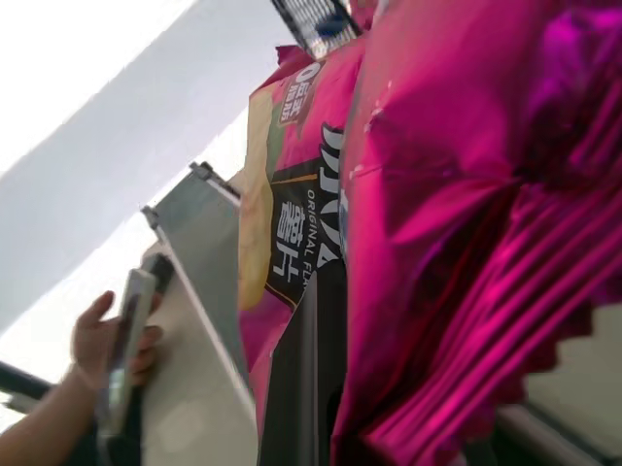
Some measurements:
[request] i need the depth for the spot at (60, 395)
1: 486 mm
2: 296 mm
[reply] 1: 486 mm
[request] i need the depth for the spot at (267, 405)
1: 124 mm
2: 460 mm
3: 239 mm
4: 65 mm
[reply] 4: 65 mm
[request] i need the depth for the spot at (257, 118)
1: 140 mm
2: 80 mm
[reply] 1: 140 mm
